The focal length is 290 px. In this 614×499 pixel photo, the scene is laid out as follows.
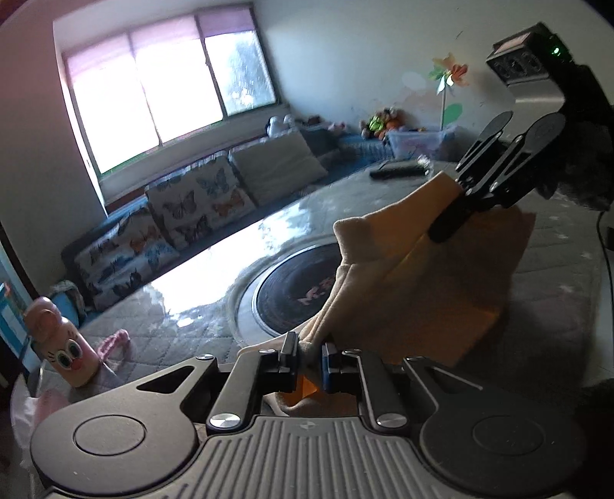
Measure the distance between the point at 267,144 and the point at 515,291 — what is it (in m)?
1.980

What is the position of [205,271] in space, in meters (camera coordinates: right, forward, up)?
(-0.209, 0.548, -0.004)

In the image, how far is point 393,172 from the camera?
2.453ft

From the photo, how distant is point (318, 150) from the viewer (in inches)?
86.54

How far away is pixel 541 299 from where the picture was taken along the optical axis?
0.847 ft

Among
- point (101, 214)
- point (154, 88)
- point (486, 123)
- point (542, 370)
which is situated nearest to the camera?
point (542, 370)

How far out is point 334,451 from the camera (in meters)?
0.050

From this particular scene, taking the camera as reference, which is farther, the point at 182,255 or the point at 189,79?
the point at 189,79

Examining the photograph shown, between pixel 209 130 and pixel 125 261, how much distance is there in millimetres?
1620

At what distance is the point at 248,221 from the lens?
175.5cm

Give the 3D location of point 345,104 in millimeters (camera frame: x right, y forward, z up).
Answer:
(311, 2209, 1457)

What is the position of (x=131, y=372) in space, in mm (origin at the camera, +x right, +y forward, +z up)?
(-263, 341, -152)

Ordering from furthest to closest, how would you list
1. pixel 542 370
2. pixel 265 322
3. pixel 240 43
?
pixel 240 43
pixel 265 322
pixel 542 370

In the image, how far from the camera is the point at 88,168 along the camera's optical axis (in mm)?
1466

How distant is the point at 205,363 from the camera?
0.088m

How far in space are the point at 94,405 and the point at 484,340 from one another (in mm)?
310

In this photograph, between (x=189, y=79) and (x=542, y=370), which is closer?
(x=542, y=370)

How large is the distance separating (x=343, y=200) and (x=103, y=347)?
1.993 feet

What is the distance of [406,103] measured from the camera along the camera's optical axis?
1755mm

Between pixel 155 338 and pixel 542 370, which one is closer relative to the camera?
pixel 542 370

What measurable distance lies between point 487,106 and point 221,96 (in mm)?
2435

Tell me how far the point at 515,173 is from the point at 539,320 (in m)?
0.195

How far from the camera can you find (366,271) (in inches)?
6.32
